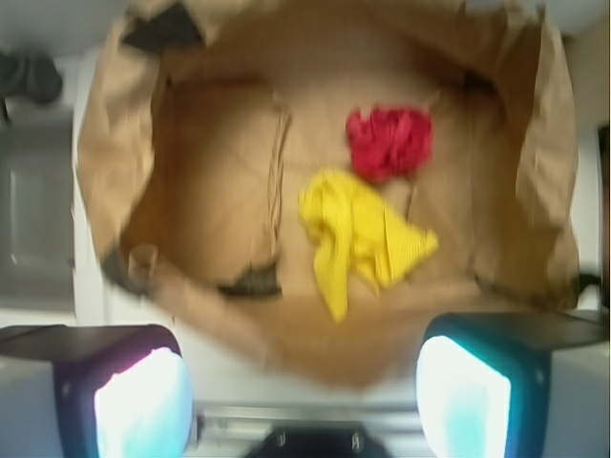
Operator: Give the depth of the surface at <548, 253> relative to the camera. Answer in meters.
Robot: 0.146
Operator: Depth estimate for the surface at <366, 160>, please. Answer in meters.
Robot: 0.218
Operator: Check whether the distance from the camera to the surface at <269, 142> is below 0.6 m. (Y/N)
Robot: Y
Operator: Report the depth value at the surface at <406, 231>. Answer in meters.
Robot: 0.223
